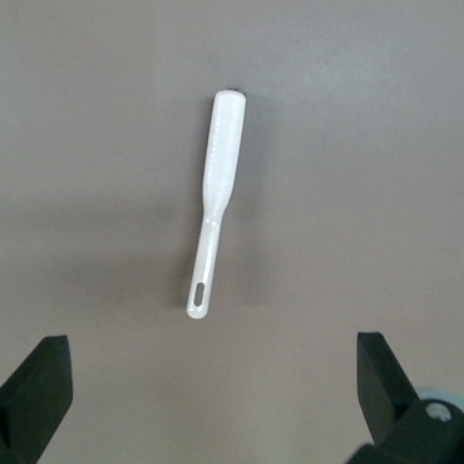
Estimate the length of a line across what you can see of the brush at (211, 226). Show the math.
True size ~ 27.5 cm
Edges: (199, 318), (231, 91)
Size in the image = sqrt((231 - 199)**2 + (318 - 91)**2) = 229 px
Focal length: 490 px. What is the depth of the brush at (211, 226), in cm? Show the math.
Distance from the camera = focal length * true size / size in the image = 490 * 27.5 / 229 = 58.8 cm
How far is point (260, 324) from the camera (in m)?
0.662
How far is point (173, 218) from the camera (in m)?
0.649
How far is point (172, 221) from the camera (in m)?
0.649
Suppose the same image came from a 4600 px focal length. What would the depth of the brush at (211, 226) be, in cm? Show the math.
Distance from the camera = focal length * true size / size in the image = 4600 * 27.5 / 229 = 552.4 cm
